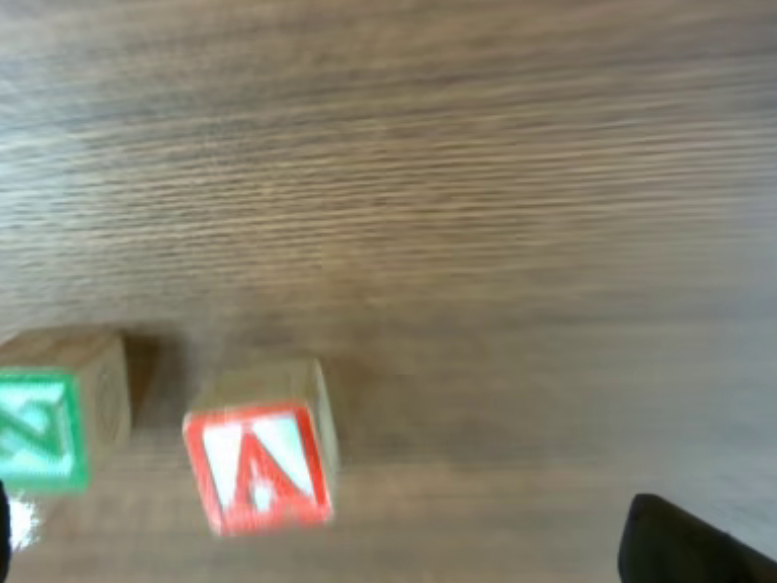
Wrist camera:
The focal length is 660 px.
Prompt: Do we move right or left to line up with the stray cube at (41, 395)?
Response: Left.

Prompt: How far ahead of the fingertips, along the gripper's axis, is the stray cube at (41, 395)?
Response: 0.052 m.

